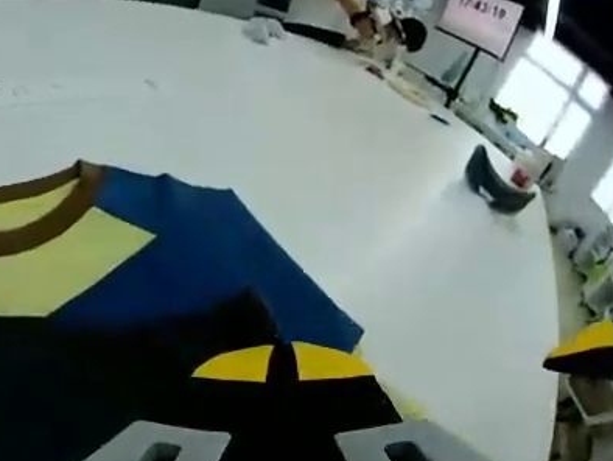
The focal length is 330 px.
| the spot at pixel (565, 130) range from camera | 383 cm |
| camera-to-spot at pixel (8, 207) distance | 14 cm |
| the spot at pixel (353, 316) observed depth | 22 cm |
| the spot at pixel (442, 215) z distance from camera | 43 cm |
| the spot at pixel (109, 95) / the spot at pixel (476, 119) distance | 317 cm |
